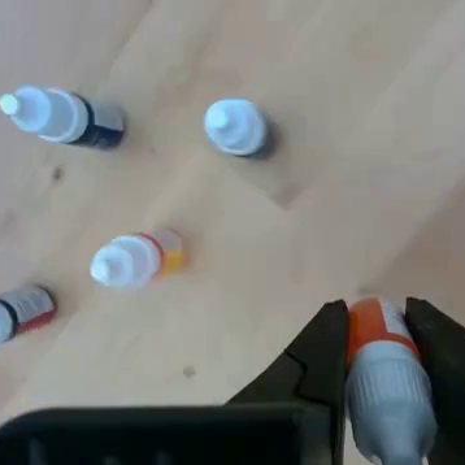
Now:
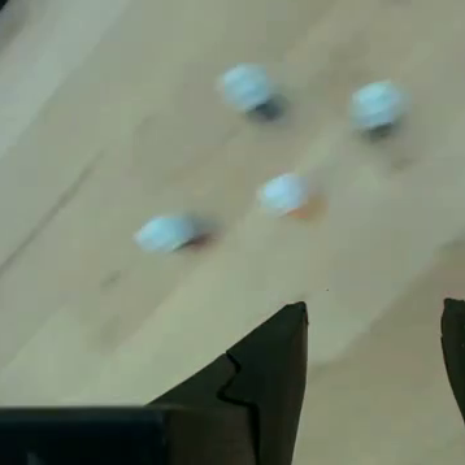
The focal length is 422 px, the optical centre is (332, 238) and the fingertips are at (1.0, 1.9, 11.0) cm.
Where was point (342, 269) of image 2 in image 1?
[239, 331]
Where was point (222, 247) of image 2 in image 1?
[70, 327]
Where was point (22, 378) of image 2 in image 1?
out of view
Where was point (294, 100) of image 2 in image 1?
[134, 116]
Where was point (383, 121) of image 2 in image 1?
[254, 147]
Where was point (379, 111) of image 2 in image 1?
[246, 133]
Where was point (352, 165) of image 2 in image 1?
[225, 192]
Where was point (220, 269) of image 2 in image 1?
[78, 350]
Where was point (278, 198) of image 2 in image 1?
[130, 258]
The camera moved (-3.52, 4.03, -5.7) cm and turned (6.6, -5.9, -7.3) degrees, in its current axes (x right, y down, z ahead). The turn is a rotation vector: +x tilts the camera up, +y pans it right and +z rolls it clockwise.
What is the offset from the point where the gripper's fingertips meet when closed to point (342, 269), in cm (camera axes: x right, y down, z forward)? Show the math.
Match in image 1: (239, 331)
Lens distortion: small
Corrected for the turn = (239, 331) rotated by (-6.6, 5.9, 7.3) degrees = (267, 371)
Parallax in y = 371 - 269 = 102 px
Pixels from centre = 371 - 238 = 133 px
Depth = (focal length * move down - pixels from centre * move ahead) / parallax = (422 * 4.03 - 133 * (-5.7)) / 102 = (1700.66 - (-758.1)) / 102 = 2458.76 / 102 = 24.1 cm
Right of the camera = (x - centre x) * depth / focal length = (342 - 332) * 24.1 / 422 = 0.6 cm
Down from the camera = (y - centre y) * depth / focal length = (269 - 238) * 24.1 / 422 = 1.8 cm
From the fingertips = (right, down, depth) - fingertips = (0.6, 1.8, 24.1) - (1.0, 1.9, 11.0) = (-0.4, -0.1, 13.1) cm
Between the fingers? no
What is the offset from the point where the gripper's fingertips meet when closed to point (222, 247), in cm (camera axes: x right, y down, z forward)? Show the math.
Match in image 1: (70, 327)
Lens distortion: small
Corrected for the turn = (70, 327) rotated by (-6.6, 5.9, 7.3) degrees = (109, 342)
Parallax in x = 109 - 222 = -113 px
Pixels from centre = 109 - 332 = -223 px
Depth = (focal length * move right - pixels from centre * move ahead) / parallax = (422 * (-3.52) - (-223) * (-5.7)) / (-113) = (-1485.44 - 1271.1) / (-113) = -2756.54 / (-113) = 24.4 cm
Right of the camera = (x - centre x) * depth / focal length = (222 - 332) * 24.4 / 422 = -6.4 cm
Down from the camera = (y - centre y) * depth / focal length = (247 - 238) * 24.4 / 422 = 0.5 cm
From the fingertips = (right, down, depth) - fingertips = (-6.4, 0.5, 24.4) - (1.0, 1.9, 11.0) = (-7.4, -1.4, 13.4) cm
Between the fingers? no
